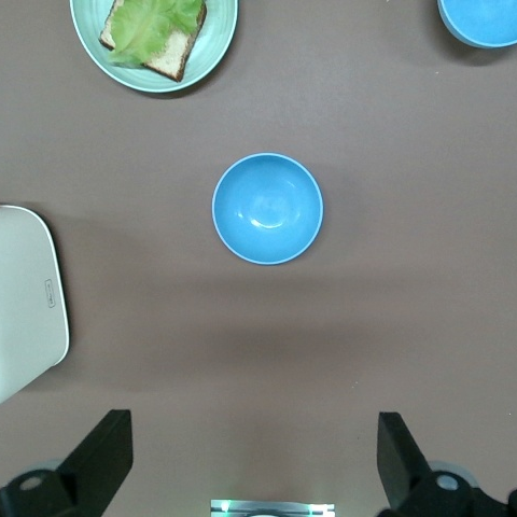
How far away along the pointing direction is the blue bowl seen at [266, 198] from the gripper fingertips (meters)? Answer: 0.389
